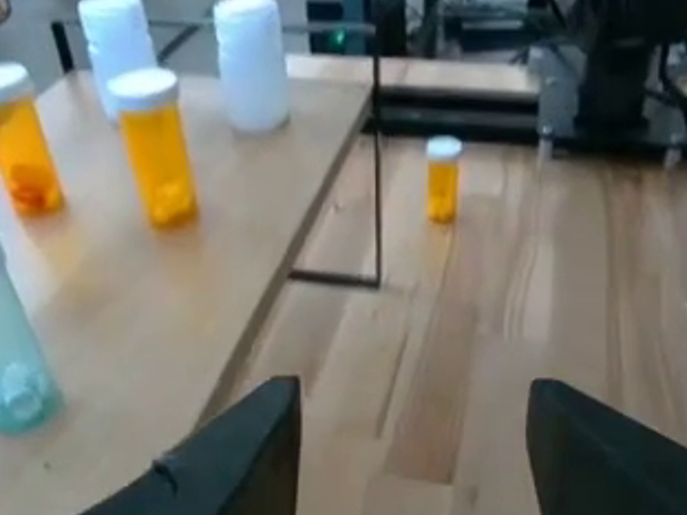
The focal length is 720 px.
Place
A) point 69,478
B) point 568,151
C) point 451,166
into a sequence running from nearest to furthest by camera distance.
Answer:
point 69,478
point 451,166
point 568,151

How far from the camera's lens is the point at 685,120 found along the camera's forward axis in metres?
0.618

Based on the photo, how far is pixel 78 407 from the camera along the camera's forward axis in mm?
228

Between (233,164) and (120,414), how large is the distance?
0.523 ft

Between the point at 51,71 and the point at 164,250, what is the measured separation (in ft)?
10.364

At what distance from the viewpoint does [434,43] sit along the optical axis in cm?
255.3

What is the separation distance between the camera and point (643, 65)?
23.39 inches

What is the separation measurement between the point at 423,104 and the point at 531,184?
0.158m

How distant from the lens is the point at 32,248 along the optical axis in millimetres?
302

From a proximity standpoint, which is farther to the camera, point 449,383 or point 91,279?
point 449,383

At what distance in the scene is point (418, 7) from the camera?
2.588 meters

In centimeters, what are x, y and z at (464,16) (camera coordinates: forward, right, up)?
(258.7, 43.7, 86.1)

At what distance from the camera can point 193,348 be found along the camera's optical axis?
24.8cm

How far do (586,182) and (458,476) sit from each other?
321 mm

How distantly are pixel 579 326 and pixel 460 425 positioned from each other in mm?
117

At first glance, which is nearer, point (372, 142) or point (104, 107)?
point (104, 107)

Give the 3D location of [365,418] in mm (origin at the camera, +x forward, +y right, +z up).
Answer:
(406, 13, -92)

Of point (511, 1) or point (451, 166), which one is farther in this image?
point (511, 1)

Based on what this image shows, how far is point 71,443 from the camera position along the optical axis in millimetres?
216

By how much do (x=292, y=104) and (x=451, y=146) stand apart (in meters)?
0.177

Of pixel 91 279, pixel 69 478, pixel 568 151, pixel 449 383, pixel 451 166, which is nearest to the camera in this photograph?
pixel 69 478

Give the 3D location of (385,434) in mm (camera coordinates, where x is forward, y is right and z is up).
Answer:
(396, 24, -99)

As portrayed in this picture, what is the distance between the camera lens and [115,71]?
0.379 meters
